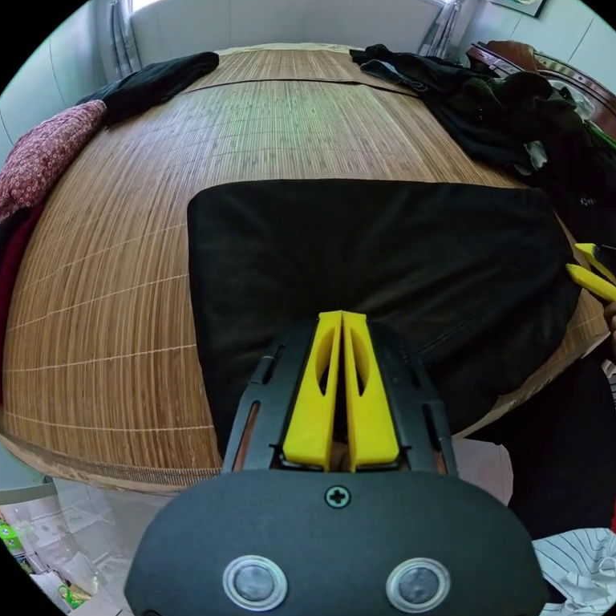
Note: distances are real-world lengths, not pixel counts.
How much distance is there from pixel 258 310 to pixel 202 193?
9.37 inches

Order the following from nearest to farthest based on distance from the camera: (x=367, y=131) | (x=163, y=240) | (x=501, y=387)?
(x=501, y=387), (x=163, y=240), (x=367, y=131)

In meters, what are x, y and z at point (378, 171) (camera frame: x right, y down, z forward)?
(0.169, -0.356, 0.502)

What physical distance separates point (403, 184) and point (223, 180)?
0.400 metres

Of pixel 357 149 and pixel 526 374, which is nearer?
pixel 526 374

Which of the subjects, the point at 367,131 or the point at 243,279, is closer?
the point at 243,279

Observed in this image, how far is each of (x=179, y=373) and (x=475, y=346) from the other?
0.464m

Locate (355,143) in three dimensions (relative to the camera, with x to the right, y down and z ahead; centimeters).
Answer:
(12.2, -47.8, 54.6)

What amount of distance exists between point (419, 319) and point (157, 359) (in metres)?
0.416

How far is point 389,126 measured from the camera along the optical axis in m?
0.613

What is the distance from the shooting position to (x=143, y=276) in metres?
0.382

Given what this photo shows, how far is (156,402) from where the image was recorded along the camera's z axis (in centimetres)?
30.3

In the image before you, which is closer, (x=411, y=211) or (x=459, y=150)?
(x=411, y=211)

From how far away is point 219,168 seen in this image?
1.604 feet

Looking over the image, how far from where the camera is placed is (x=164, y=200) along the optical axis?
1.485 feet

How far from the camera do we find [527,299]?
300 millimetres

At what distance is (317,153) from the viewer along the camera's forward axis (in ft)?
1.698

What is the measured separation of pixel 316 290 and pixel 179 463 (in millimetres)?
340

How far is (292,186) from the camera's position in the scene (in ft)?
1.154

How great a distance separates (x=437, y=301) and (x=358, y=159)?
1.478ft

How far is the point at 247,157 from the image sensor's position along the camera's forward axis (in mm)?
506

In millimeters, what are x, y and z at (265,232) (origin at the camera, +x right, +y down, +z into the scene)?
(-63, -110, 318)

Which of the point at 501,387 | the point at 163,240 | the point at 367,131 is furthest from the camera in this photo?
the point at 367,131
